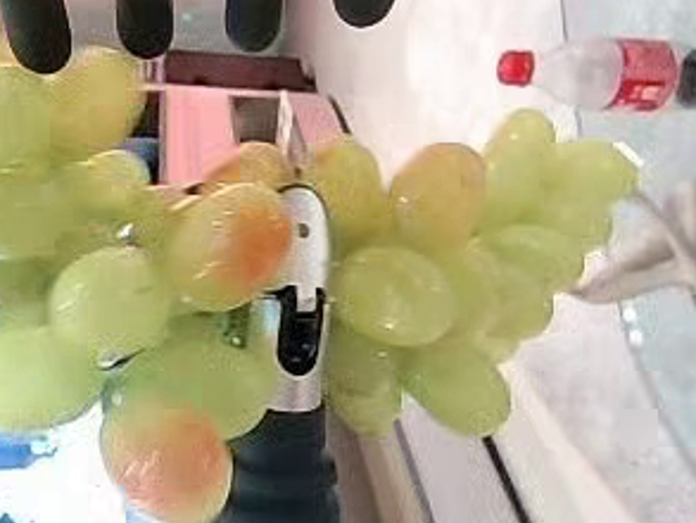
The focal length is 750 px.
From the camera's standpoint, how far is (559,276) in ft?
0.62

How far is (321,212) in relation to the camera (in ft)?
0.50

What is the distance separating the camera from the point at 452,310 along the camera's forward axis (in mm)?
164

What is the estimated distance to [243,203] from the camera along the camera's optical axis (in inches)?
5.05

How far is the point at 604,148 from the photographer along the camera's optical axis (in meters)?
0.20

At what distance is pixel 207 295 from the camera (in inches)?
5.12

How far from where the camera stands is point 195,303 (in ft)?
0.43

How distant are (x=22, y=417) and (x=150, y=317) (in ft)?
0.09

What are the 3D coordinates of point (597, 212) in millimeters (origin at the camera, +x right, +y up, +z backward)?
(60, 12, -198)

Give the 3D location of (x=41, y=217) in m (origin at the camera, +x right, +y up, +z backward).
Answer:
(-0.056, 0.008, -0.130)

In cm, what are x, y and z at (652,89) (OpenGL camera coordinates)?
(21.3, 12.5, -58.2)

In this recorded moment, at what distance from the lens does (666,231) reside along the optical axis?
0.71m

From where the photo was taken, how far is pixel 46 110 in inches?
5.32
